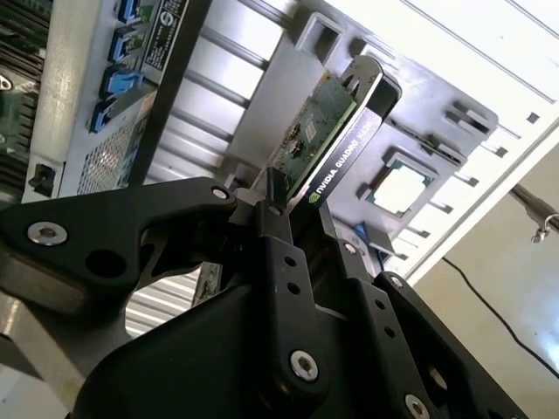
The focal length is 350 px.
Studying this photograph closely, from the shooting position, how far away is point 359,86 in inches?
5.10

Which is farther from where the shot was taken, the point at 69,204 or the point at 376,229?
the point at 376,229

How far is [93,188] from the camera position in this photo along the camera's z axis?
24.8cm

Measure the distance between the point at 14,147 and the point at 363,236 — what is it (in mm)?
361

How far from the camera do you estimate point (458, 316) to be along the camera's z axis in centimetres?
178.0

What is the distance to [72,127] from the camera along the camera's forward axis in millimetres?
167

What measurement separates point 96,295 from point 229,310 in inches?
1.06

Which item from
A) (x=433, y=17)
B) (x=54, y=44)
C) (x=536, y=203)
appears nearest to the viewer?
(x=54, y=44)

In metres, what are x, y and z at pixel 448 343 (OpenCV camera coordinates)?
(0.046, 0.036, 0.092)

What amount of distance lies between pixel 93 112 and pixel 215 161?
0.180 m

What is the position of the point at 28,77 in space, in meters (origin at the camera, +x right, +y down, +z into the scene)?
(-0.215, -0.113, 0.293)

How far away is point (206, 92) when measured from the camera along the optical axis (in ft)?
1.058

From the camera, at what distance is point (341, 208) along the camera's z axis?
1.245 ft

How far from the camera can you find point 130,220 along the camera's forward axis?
7.9cm

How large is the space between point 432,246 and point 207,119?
299 mm

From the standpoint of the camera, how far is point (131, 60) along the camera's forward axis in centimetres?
27.0

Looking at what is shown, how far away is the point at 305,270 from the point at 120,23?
0.151m

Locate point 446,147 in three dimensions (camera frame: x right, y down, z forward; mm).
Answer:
(158, -58, 323)

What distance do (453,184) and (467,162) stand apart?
0.088ft

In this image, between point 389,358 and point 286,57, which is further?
point 286,57

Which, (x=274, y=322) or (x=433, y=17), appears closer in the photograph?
(x=274, y=322)

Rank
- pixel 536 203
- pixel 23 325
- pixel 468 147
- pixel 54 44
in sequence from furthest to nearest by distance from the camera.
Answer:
1. pixel 536 203
2. pixel 468 147
3. pixel 54 44
4. pixel 23 325

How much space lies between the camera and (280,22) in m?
0.291
